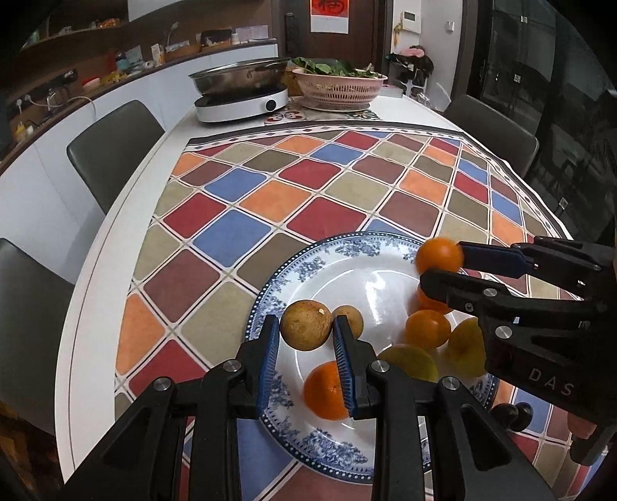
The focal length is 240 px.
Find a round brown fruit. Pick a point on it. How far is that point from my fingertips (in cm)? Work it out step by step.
Where the fingertips would meet: pixel (305, 323), depth ≈ 13.1 cm
Round brown fruit: pixel (307, 319), depth ≈ 10.9 cm
Forward = object depth - fingertip depth = 10.9 - 13.1 = -2.2 cm
Right of the fingertips ≈ 0.1 cm
Down from the fingertips ≈ -0.8 cm
Distance = √(forward² + right² + down²) = √((-2.2)² + 0.1² + (-0.8)²) = 2.3 cm
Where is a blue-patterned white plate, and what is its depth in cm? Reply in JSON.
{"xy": [365, 270], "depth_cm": 21.1}
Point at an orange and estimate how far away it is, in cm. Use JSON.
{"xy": [322, 394], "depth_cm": 12.3}
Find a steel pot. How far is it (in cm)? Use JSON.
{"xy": [241, 77], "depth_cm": 39.1}
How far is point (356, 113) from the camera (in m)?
0.514
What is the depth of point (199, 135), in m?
0.452
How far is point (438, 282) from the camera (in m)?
0.115
